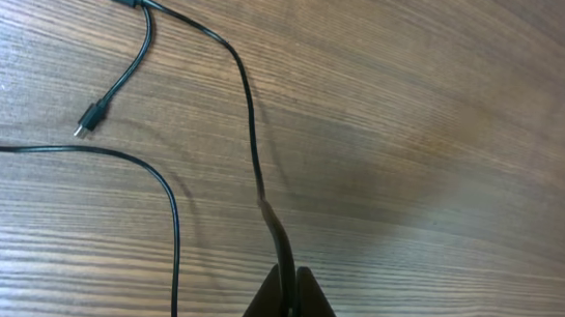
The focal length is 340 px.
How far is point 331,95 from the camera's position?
0.276 meters

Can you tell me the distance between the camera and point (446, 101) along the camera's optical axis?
320 mm

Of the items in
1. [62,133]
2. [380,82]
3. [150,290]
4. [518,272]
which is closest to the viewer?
[62,133]

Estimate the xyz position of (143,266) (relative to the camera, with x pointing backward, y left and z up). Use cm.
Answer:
(-24.8, 10.2, -8.0)

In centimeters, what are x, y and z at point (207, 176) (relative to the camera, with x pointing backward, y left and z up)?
(-25.3, 5.5, -1.4)

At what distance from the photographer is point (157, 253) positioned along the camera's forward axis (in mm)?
250

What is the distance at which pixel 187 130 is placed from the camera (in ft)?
0.793

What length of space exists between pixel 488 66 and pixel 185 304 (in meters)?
0.359

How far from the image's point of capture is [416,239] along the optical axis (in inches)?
13.33

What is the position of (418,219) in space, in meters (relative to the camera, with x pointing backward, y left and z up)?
(-0.334, -0.138, -0.061)

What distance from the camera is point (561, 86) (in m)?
0.376

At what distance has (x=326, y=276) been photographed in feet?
1.008

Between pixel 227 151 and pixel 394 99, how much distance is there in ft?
0.510

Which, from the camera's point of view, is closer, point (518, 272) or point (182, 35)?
point (182, 35)

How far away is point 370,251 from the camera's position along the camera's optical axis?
320 millimetres

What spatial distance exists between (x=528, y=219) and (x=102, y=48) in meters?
0.478

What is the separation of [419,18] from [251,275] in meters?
0.266

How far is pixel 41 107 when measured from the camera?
0.688 feet

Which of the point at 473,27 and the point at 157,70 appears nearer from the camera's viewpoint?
the point at 157,70

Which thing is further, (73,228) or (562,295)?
(562,295)

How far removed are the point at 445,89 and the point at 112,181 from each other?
296mm

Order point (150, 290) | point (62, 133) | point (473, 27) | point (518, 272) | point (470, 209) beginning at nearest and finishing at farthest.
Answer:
point (62, 133) → point (150, 290) → point (473, 27) → point (470, 209) → point (518, 272)

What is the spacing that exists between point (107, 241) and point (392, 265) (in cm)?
25.8
